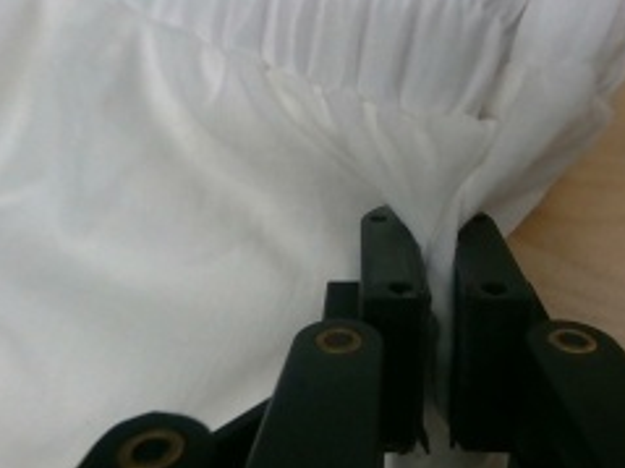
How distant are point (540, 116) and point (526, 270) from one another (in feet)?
0.112

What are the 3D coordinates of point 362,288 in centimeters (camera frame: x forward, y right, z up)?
(7.8, 0.7, -0.7)

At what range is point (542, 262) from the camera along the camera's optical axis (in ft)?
0.375

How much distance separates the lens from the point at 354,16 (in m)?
0.132

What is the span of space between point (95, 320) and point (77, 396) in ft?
0.050

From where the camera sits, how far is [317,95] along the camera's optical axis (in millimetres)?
130

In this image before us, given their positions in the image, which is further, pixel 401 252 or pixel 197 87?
pixel 197 87

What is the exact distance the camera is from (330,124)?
122mm

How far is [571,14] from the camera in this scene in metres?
0.107

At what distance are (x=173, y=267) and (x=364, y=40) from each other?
0.215 feet

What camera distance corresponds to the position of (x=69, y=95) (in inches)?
6.19

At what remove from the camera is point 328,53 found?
0.133m

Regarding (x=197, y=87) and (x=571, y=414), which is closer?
(x=571, y=414)

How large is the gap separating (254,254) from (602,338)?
0.069 metres

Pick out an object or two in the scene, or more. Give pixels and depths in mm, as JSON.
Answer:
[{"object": "elastic waistband", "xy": [336, 14], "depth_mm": 135}]

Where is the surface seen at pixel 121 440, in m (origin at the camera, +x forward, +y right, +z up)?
(0.059, -0.019, -0.021)

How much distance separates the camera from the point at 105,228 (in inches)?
5.15

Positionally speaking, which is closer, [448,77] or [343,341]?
[343,341]
